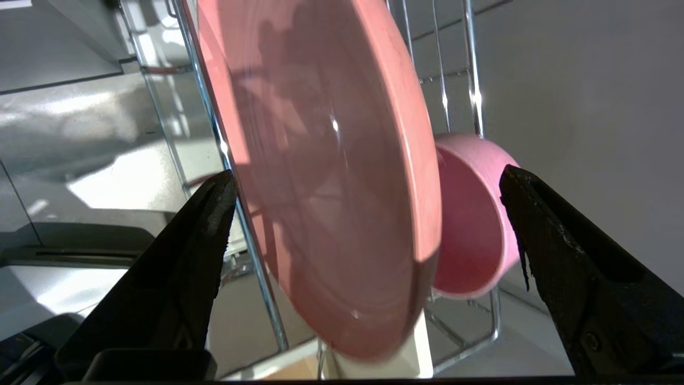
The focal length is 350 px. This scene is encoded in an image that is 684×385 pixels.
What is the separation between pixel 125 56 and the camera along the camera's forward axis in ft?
1.95

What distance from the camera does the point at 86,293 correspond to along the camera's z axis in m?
0.49

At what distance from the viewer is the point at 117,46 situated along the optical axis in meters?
0.57

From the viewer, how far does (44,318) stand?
1.584 ft

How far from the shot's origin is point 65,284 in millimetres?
482

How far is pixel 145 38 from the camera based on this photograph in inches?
22.10

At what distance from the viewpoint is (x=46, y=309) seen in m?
0.48
